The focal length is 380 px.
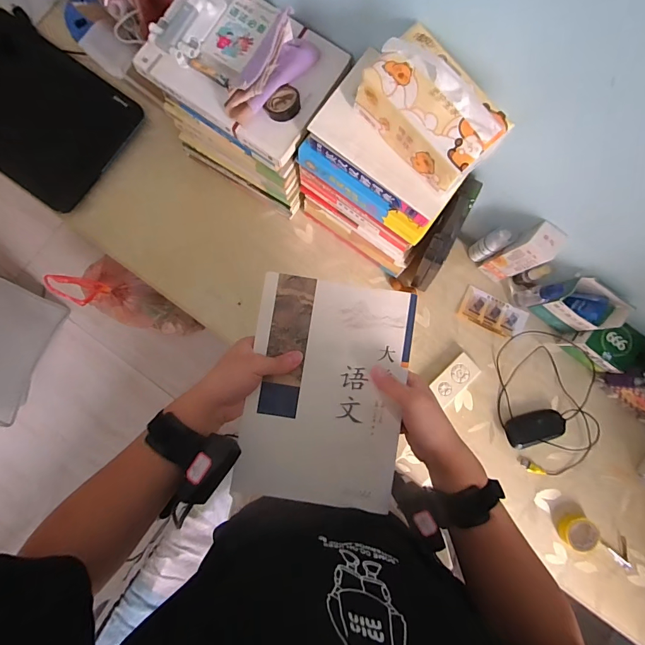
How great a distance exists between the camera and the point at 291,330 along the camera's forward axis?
449 mm

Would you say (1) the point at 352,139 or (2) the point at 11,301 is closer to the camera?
(1) the point at 352,139

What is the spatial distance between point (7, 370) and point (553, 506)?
1.513 metres

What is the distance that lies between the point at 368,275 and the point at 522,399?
0.369 meters

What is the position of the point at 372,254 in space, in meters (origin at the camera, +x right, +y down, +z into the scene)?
(0.090, -0.122, 0.681)

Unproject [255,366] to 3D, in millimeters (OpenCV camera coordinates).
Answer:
(-73, 49, 417)

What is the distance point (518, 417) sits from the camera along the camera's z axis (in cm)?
69.8

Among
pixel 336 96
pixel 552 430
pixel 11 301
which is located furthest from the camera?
pixel 11 301

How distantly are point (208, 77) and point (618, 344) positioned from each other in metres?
0.779

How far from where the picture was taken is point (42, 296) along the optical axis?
51.75 inches

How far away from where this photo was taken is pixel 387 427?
1.451ft

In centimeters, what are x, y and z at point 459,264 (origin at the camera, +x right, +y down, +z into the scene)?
(26.2, -11.2, 72.6)

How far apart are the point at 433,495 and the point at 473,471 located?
5.1 centimetres

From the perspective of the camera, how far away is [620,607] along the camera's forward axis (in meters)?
0.690

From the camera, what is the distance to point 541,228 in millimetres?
557

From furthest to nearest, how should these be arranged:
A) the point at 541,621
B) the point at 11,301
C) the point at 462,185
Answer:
the point at 11,301, the point at 462,185, the point at 541,621

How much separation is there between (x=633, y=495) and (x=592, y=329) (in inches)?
13.54

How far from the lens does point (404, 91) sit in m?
0.402

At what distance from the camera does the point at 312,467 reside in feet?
1.432

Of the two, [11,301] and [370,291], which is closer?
[370,291]

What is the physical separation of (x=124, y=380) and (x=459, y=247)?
1193 mm

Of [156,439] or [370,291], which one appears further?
[370,291]

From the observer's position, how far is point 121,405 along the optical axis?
131.9 centimetres
